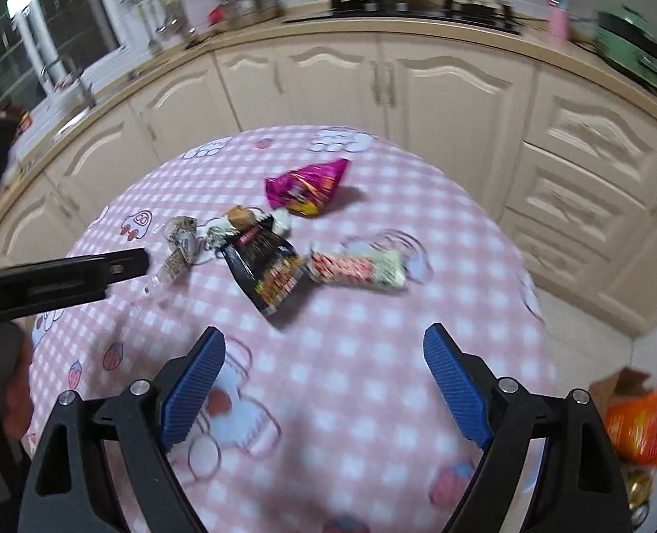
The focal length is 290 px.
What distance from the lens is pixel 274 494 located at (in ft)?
0.409

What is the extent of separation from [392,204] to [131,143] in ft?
3.608

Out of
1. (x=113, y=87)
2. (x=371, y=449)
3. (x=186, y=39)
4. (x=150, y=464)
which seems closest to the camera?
(x=150, y=464)

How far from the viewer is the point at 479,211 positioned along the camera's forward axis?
8.56 inches

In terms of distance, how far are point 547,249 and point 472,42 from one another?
0.636 m

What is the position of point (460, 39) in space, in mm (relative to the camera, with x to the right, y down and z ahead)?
(295, -493, 432)

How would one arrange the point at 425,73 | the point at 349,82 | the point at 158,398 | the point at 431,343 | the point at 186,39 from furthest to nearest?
the point at 186,39 > the point at 349,82 > the point at 425,73 > the point at 431,343 > the point at 158,398

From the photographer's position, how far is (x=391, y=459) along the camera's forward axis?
129 mm

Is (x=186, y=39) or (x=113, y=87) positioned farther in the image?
(x=186, y=39)

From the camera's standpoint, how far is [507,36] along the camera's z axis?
0.361m

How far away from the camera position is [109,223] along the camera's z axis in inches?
12.32

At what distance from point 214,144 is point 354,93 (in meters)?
0.564

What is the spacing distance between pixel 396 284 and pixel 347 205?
9.0 cm

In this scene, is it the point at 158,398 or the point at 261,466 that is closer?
the point at 158,398

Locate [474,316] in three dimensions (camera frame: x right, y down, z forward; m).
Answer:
(0.094, 0.033, 0.167)

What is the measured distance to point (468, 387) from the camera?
0.075 m

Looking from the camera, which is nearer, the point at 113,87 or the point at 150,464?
the point at 150,464

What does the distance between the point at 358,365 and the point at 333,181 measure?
0.469ft

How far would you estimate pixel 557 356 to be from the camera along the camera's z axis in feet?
2.301

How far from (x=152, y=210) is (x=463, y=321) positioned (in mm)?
347

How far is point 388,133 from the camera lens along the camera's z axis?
795 millimetres

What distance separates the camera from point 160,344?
194 millimetres

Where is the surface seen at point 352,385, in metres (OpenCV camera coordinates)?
(0.014, 0.070, 0.159)
